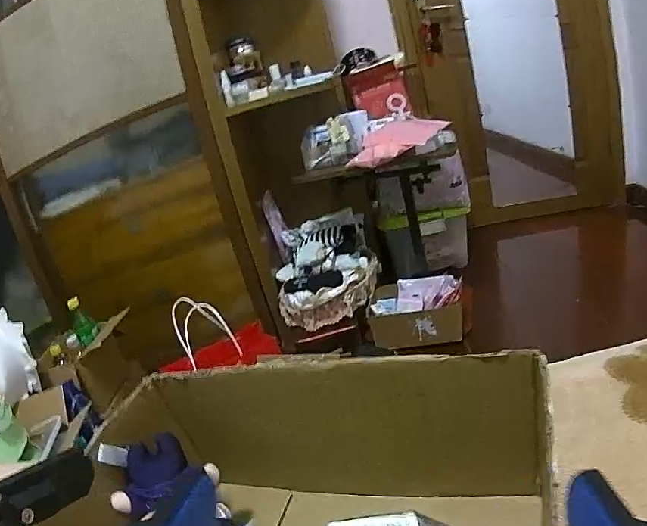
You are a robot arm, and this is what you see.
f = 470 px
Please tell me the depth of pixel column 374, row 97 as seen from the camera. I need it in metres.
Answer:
It's 1.504 m away.
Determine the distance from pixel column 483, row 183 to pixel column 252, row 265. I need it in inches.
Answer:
Around 40.0 in, point to point.
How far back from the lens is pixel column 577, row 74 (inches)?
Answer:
Pixel column 577, row 74 sits about 62.5 in away.
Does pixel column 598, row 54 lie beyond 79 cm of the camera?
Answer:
Yes.
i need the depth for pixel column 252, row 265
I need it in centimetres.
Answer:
The depth is 125.3 cm.
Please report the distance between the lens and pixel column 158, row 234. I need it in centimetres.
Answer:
I'd estimate 132.4 cm.
